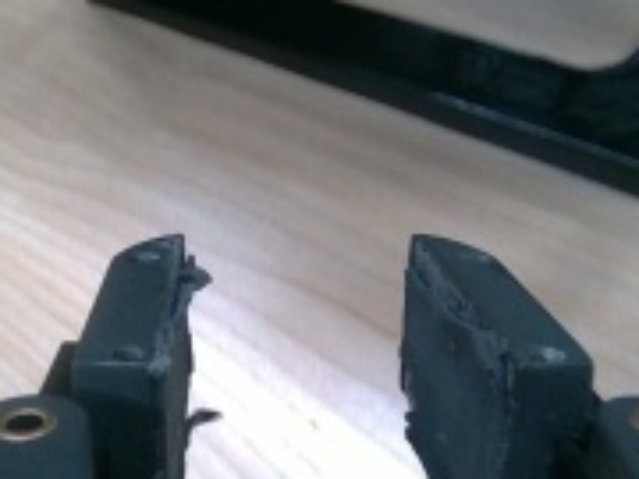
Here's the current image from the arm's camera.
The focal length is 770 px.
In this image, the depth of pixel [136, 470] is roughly 7 cm.
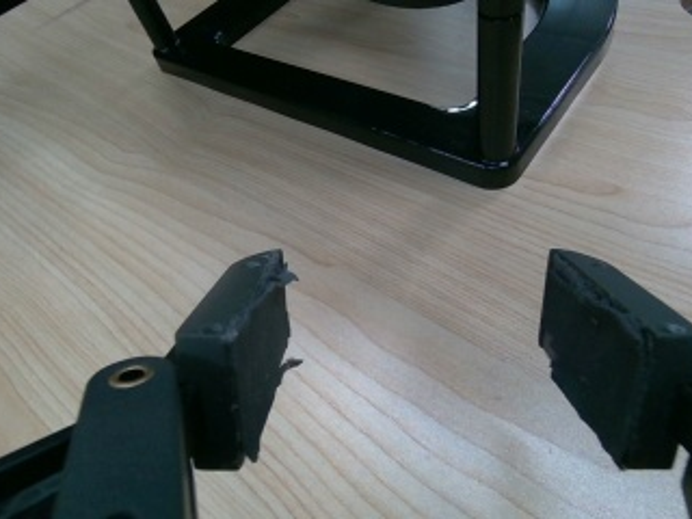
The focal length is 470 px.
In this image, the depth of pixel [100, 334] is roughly 21 cm.
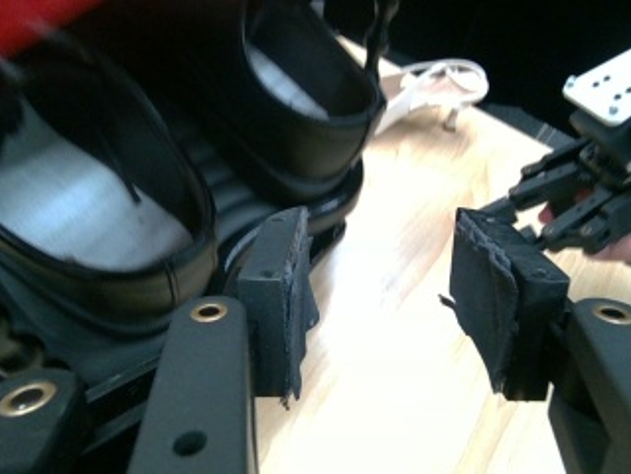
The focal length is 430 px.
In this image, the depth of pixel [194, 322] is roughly 7 cm.
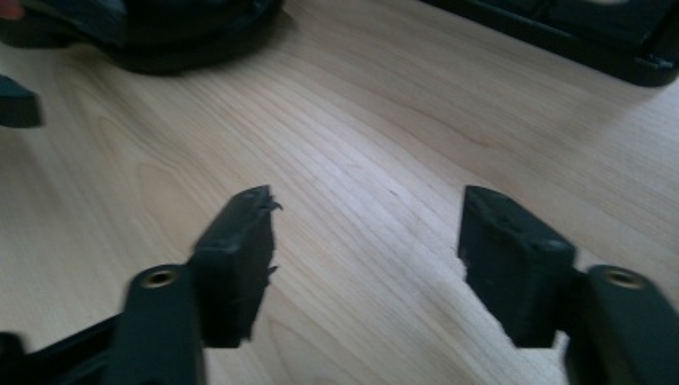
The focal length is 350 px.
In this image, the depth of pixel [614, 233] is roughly 14 cm.
